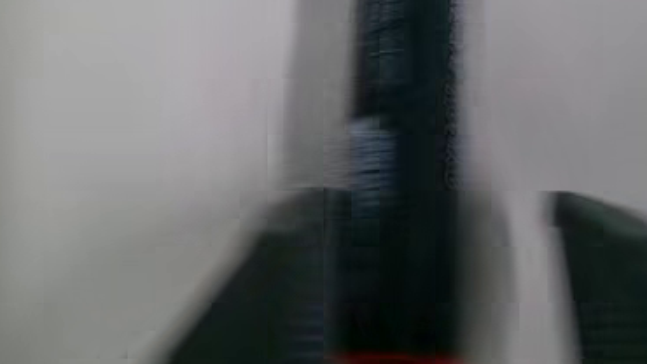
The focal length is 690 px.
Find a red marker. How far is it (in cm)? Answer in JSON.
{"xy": [397, 251], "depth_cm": 9.4}
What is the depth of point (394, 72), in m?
0.103
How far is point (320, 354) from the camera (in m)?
0.075
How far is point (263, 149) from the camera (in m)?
0.115
